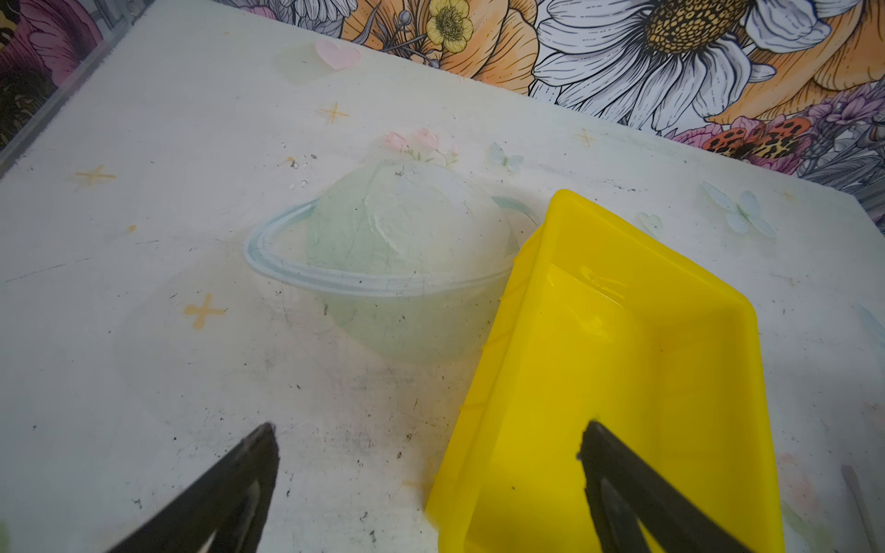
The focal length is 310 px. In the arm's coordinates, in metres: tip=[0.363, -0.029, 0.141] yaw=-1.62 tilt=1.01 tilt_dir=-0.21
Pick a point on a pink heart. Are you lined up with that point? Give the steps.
Pink heart: pixel (339, 56)
Going straight down, the gripper lands at: (383, 455)
Gap right in the picture ≈ -0.082 m
Gap up in the picture ≈ 0.395 m
Picture right, in the arm's axes = (cos(yaw), sin(yaw)) = (cos(-1.62), sin(-1.62)) = (-0.049, -0.999)
Picture up, in the arm's axes = (-sin(yaw), cos(yaw)) = (0.999, -0.049)
Move = gap right × picture right + gap up × picture up = -0.082 × (-0.049, -0.999) + 0.395 × (0.999, -0.049) = (0.399, 0.063) m
Goal = tip + move = (0.363, -0.029) + (0.399, 0.063) = (0.762, 0.034) m
Length of the move = √(0.399² + 0.063²) = 0.404 m
Lined up (within 0.02 m)? 0.404 ≥ 0.02, so no
